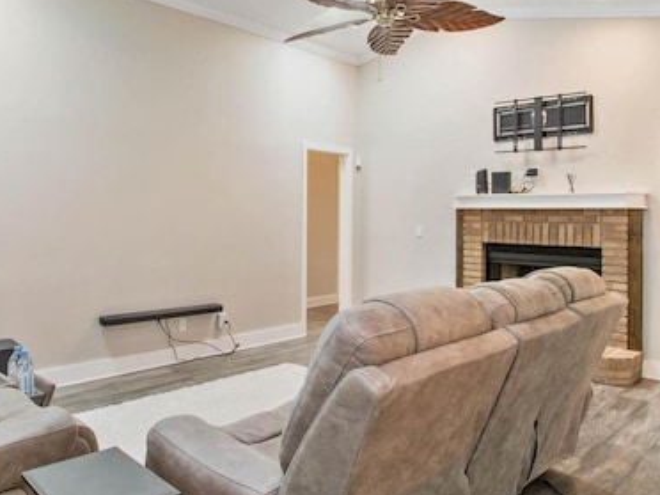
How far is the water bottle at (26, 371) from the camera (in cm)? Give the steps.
Edges: (22, 345), (30, 397)
True size ~ 29.6 cm
Size in pixels = sqrt((30 - 22)**2 + (397 - 345)**2) = 53 px
Focal length ~ 560 px
Depth = focal length * true size / size in pixels = 560 * 29.6 / 53 = 312.8 cm
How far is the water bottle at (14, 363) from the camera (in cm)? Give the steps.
Edges: (18, 343), (18, 387)
True size ~ 25.1 cm
Size in pixels = 387 - 343 = 44 px
Depth = focal length * true size / size in pixels = 560 * 25.1 / 44 = 319.5 cm
